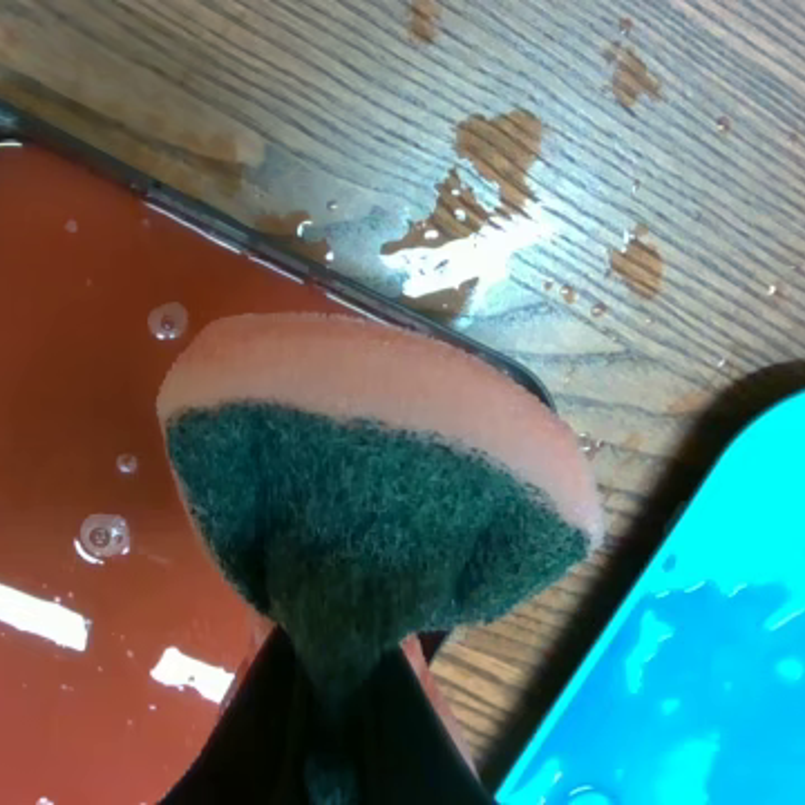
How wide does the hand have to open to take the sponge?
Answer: 3.9 centimeters
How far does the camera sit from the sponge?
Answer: 7.5 centimeters
